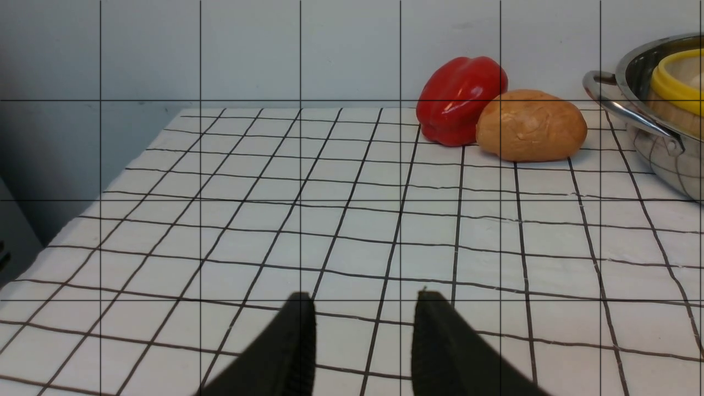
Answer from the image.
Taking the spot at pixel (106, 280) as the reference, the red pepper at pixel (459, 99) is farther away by 105 mm.
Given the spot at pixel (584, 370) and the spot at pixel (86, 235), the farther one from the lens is the spot at pixel (86, 235).
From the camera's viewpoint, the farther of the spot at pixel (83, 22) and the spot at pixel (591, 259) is the spot at pixel (83, 22).
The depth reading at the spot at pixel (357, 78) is 561 mm.
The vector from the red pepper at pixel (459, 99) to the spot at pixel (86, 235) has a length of 341 mm.
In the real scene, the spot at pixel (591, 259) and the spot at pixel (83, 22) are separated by 569 mm, point to point.
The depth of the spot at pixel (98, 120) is 637 mm.
